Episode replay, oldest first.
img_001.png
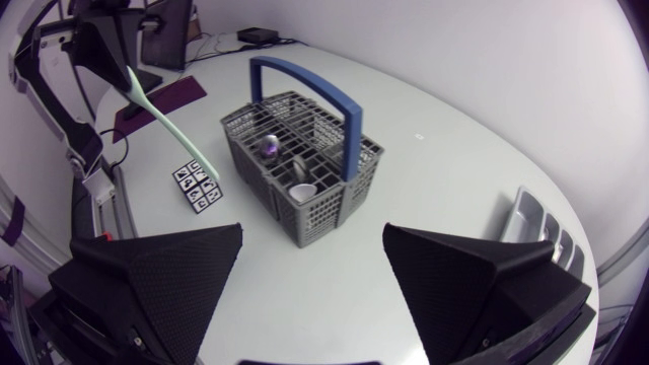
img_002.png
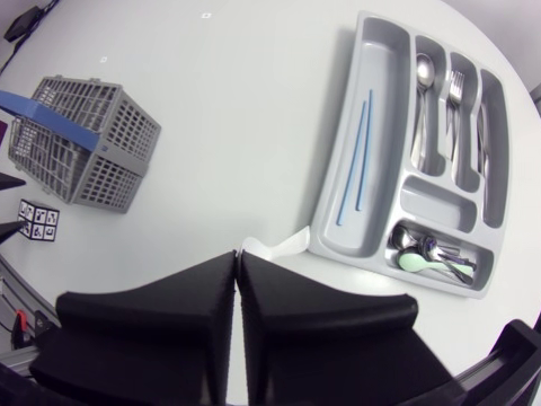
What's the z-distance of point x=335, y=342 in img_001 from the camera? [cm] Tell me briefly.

23.4 centimetres from the camera.

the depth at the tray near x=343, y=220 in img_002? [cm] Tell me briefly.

I'd say 30.8 centimetres.

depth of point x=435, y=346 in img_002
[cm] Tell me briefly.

The camera is 27.3 centimetres from point x=435, y=346 in img_002.

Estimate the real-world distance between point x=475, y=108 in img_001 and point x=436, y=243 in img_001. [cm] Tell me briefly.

Close to 75.2 centimetres.

